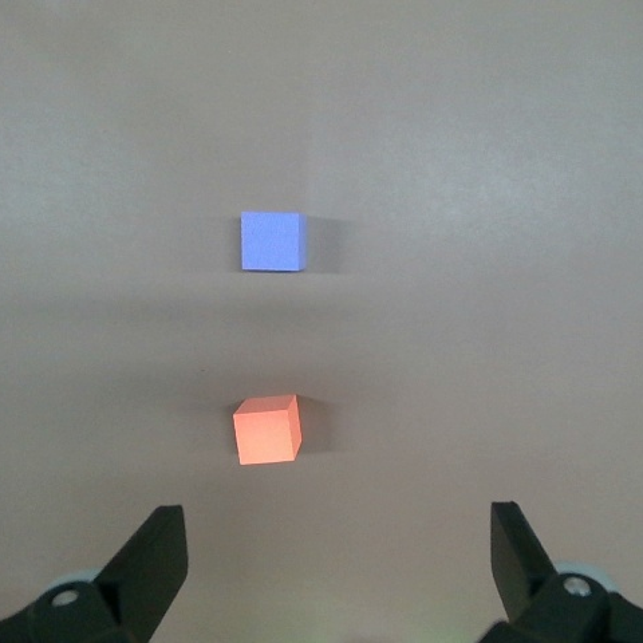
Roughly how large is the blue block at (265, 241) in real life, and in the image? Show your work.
Actual size ≈ 6.7 cm
Opposite edges: (241, 241), (306, 241)
Size in pixels = 306 - 241 = 65 px
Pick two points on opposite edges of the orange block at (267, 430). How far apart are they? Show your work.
Actual size ≈ 7.7 cm
Opposite edges: (264, 397), (271, 462)
Size in pixels = √((271 - 264)² + (462 - 397)²) = 65 px
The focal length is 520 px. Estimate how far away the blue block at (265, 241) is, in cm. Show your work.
Distance from the camera = focal length · actual size / size in pixels = 520 · 6.7 / 65 = 53.6 cm
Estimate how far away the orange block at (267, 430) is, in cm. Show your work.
Distance from the camera = focal length · actual size / size in pixels = 520 · 7.7 / 65 = 61.6 cm
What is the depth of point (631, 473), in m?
0.64
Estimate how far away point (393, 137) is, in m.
0.58
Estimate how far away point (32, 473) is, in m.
0.66
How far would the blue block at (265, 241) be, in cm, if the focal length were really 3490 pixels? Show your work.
Distance from the camera = focal length · actual size / size in pixels = 3490 · 6.7 / 65 = 359.7 cm
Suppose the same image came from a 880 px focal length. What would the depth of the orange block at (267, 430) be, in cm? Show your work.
Distance from the camera = focal length · actual size / size in pixels = 880 · 7.7 / 65 = 104.2 cm
